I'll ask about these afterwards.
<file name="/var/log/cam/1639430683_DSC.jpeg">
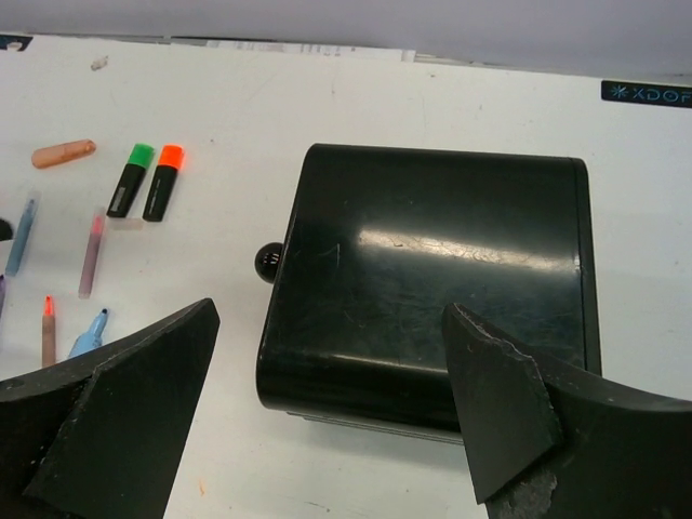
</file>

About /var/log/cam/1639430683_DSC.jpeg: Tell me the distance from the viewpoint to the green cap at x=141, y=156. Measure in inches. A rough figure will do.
Around 21 inches
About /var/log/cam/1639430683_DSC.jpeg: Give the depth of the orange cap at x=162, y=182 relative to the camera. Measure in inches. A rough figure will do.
Around 21 inches
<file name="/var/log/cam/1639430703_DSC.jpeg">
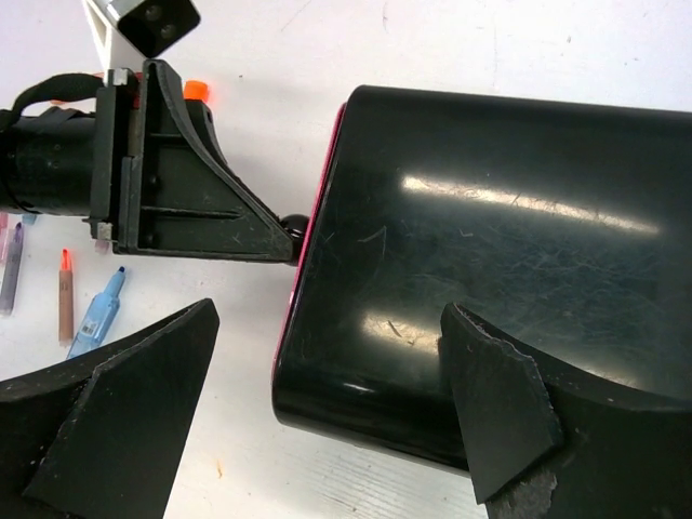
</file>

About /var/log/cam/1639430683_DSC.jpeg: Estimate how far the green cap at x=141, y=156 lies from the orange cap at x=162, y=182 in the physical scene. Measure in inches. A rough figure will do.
Around 2 inches
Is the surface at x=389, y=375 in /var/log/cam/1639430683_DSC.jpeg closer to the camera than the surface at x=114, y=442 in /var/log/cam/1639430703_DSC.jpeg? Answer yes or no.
No
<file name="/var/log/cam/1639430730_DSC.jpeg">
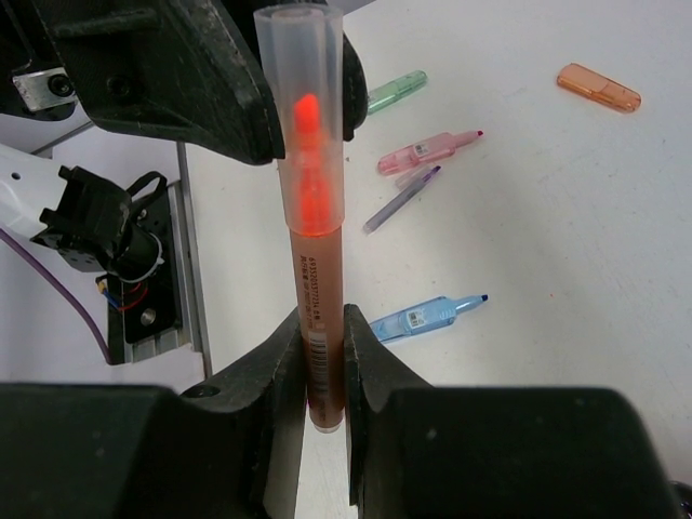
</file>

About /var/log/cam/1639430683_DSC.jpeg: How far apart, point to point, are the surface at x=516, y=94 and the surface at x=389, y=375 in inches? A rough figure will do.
Around 18 inches
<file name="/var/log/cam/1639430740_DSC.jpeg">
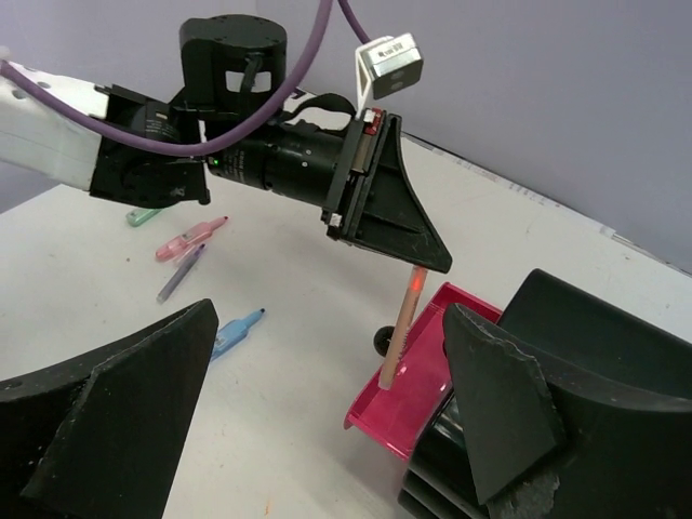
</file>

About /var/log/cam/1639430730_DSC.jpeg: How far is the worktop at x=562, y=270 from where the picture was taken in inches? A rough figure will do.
Around 15 inches
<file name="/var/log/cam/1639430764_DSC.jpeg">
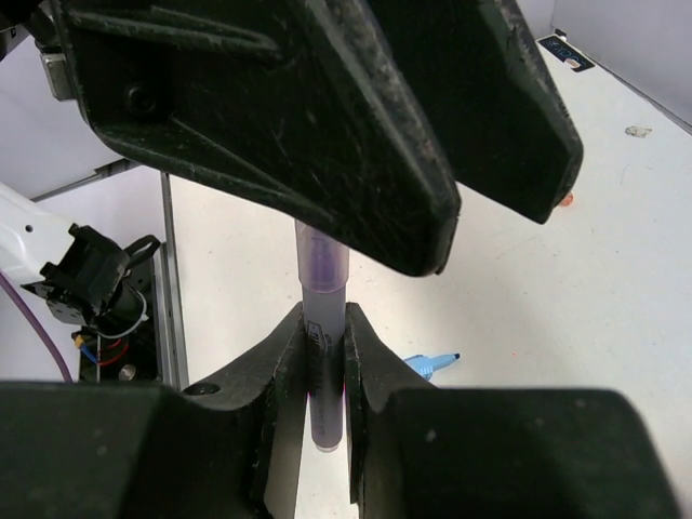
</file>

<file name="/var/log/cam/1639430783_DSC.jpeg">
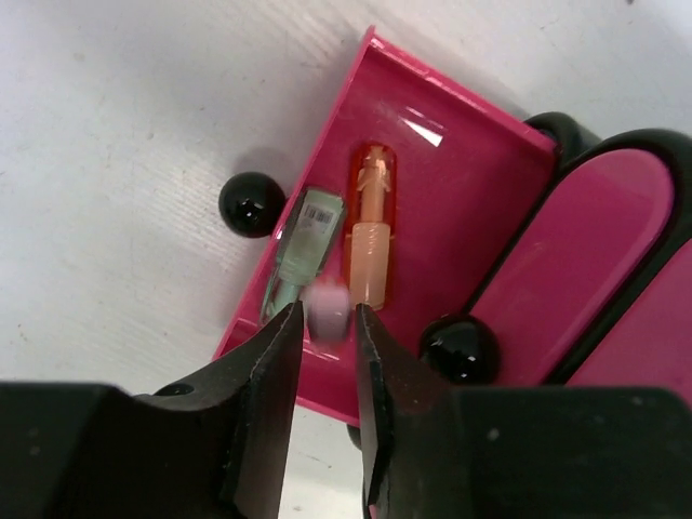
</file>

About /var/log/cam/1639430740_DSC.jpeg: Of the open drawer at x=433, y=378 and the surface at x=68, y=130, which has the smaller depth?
The surface at x=68, y=130
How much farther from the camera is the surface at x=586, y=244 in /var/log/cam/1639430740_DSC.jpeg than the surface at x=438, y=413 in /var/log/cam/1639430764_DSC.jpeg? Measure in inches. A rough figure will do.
22 inches
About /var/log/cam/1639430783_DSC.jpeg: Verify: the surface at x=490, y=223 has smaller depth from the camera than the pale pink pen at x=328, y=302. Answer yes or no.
No
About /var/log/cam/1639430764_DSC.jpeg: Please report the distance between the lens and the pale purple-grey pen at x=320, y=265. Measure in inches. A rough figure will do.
Around 4 inches
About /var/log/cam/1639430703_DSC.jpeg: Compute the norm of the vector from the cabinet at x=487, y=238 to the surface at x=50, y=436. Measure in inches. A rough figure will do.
Around 7 inches
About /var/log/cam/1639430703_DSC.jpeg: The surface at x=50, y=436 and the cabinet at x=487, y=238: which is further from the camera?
The cabinet at x=487, y=238
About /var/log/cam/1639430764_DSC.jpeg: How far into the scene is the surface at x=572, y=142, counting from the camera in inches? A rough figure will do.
Around 3 inches
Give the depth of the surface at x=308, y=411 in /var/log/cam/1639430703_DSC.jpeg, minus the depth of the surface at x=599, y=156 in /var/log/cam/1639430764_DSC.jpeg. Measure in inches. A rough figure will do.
-14 inches
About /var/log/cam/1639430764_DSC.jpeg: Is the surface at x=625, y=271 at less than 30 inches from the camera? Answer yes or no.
Yes
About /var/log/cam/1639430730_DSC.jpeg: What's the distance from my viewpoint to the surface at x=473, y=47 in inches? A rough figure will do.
Around 20 inches
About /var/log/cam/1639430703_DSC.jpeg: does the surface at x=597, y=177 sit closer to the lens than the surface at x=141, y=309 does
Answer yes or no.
Yes
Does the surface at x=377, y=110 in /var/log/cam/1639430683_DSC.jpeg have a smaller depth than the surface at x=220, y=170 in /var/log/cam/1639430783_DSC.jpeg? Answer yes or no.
No
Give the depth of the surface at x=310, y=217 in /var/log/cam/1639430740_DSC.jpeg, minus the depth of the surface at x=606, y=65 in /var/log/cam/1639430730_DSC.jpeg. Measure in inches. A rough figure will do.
8 inches
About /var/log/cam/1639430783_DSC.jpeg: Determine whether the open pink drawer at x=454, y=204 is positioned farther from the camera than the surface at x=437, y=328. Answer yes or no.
Yes
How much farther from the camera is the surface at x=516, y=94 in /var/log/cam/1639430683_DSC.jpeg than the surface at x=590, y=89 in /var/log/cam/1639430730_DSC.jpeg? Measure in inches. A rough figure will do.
4 inches
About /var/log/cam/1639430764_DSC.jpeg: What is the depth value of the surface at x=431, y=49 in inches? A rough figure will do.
Around 3 inches
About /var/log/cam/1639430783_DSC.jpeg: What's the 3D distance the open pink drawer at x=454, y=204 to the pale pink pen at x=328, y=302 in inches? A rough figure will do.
Around 4 inches
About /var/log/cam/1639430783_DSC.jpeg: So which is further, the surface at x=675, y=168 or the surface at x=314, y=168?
The surface at x=314, y=168
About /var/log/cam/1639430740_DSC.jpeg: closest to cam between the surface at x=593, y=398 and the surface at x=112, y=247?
The surface at x=593, y=398
